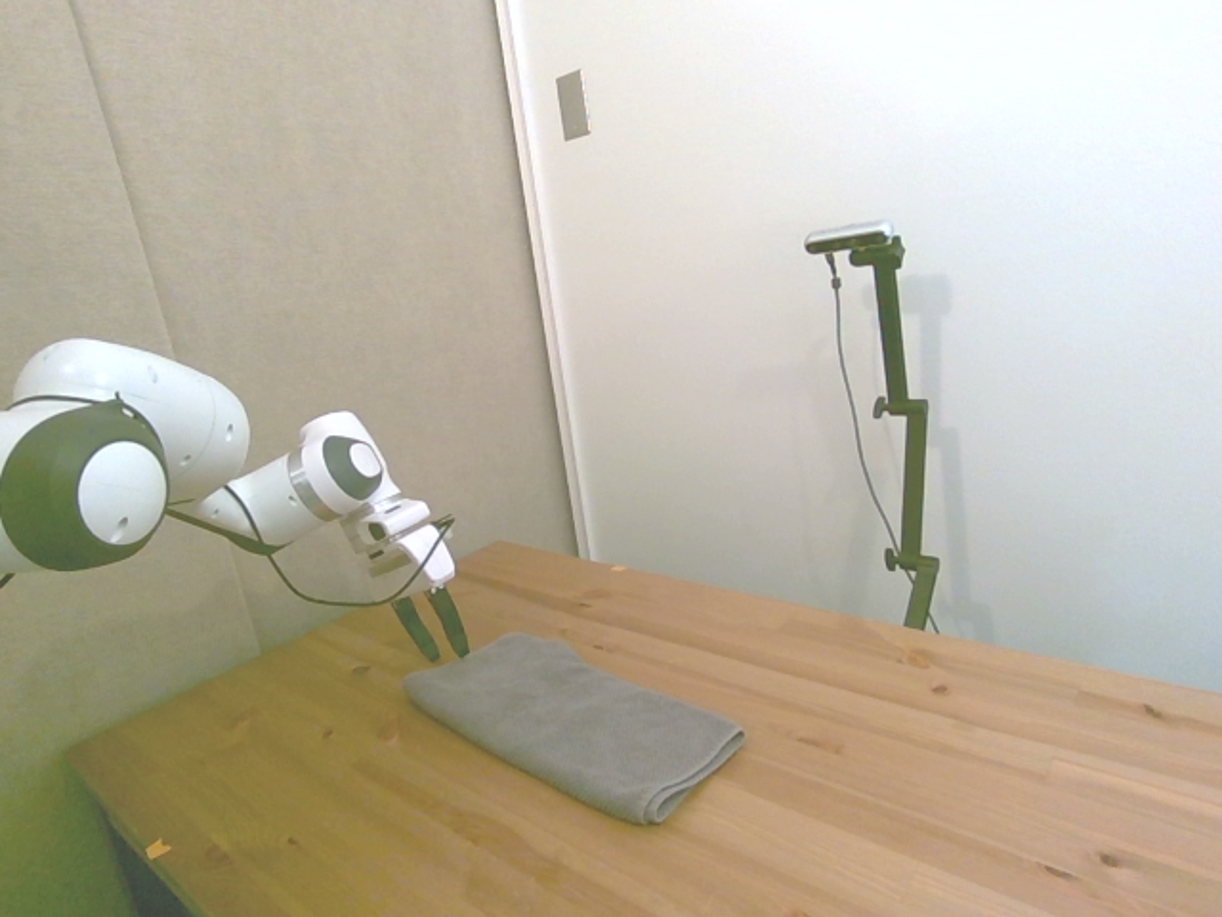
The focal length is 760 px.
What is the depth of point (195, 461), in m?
0.641
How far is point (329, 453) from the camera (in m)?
0.861
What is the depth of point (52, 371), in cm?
55.0
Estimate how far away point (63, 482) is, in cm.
46.1
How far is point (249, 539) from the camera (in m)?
0.868
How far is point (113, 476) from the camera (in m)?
0.484
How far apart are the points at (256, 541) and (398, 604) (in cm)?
22.0
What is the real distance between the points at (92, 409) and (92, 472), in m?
0.056
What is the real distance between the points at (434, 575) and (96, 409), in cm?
46.2
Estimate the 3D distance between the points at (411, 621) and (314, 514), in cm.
23.1
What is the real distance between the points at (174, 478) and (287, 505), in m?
0.222
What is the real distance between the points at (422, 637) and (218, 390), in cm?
48.2
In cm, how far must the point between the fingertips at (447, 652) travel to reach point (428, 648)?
4.1
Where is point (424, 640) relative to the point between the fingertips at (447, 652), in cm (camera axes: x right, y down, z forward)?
-3.7, -0.9, 2.6
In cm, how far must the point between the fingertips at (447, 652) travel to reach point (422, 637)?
4.9
